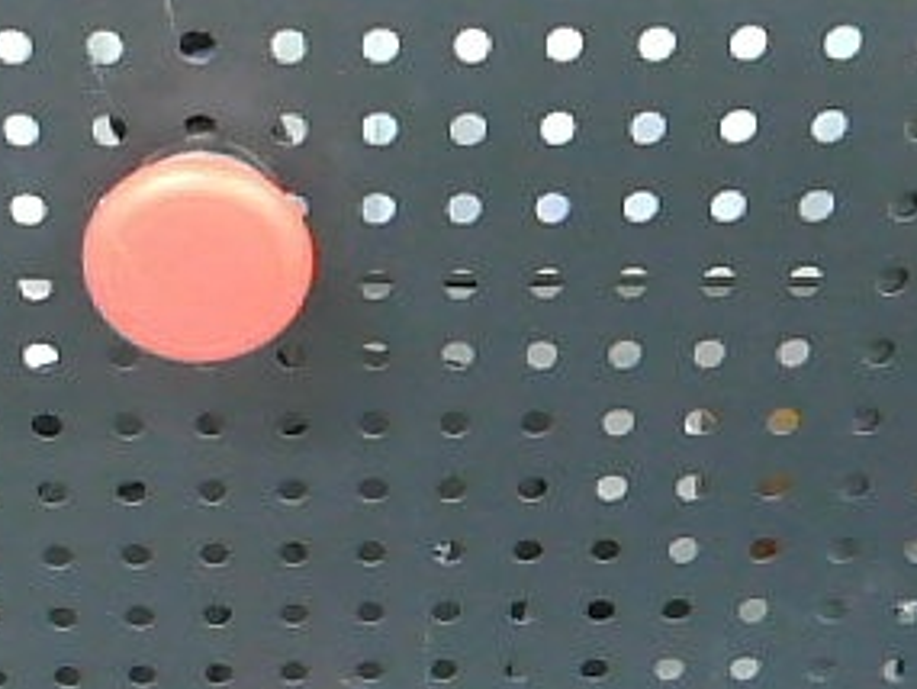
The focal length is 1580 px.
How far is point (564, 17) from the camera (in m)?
0.27
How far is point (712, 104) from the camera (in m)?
0.28
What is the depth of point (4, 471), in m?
0.31
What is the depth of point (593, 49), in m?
0.27
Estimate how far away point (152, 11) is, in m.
0.27
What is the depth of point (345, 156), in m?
0.28
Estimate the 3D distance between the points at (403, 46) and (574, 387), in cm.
7.7
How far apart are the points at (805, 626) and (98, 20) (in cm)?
19.4
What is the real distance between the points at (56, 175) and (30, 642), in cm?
10.8
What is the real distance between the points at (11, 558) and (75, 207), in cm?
8.1
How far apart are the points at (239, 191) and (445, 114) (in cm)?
4.1
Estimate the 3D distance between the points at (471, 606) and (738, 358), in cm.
7.7
